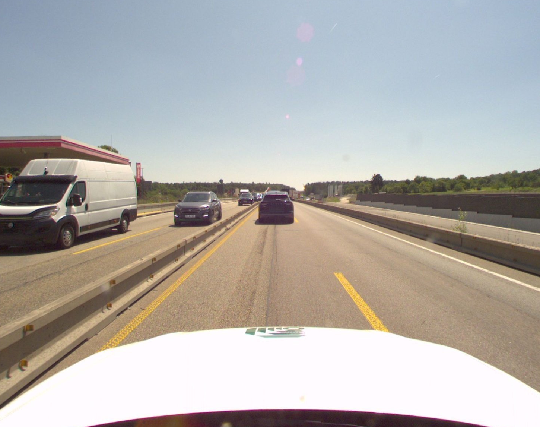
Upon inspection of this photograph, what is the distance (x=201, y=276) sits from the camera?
670 cm

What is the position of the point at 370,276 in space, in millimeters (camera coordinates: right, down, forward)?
(1839, 1123, 6708)

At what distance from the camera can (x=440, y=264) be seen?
775 centimetres

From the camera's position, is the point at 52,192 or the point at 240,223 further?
the point at 240,223

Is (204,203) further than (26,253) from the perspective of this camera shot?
Yes

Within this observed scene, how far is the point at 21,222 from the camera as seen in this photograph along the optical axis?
9932 mm

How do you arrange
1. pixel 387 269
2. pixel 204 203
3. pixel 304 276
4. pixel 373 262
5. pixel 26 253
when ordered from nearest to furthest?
pixel 304 276 → pixel 387 269 → pixel 373 262 → pixel 26 253 → pixel 204 203

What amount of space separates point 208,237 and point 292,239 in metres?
2.73

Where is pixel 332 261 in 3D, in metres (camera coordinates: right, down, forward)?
(1.36, 1.03, 8.01)

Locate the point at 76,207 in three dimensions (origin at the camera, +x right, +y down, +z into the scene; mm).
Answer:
(-5814, -192, 10852)

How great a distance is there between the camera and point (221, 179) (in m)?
68.4

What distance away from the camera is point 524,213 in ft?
177

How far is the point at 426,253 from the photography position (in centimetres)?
929

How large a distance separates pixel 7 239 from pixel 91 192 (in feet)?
8.47

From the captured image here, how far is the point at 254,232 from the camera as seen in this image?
13907 mm

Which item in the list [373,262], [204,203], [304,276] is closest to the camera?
[304,276]

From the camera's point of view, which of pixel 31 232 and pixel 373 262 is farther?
pixel 31 232

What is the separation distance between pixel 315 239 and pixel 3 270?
8126 millimetres

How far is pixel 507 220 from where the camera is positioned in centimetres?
5740

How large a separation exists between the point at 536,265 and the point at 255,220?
14196 mm

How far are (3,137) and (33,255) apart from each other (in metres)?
23.0

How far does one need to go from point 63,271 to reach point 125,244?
3906 millimetres

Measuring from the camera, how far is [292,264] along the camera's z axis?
7704 millimetres
